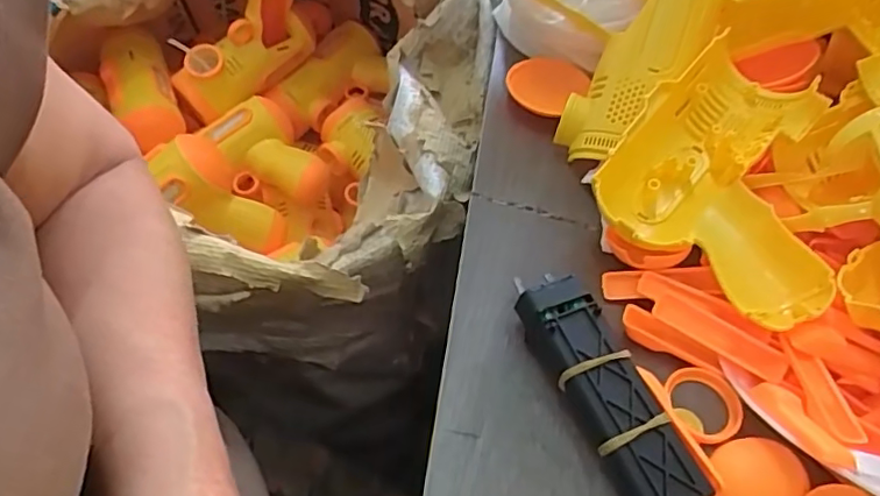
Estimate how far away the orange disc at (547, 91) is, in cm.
40.9
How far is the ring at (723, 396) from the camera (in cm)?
29.5
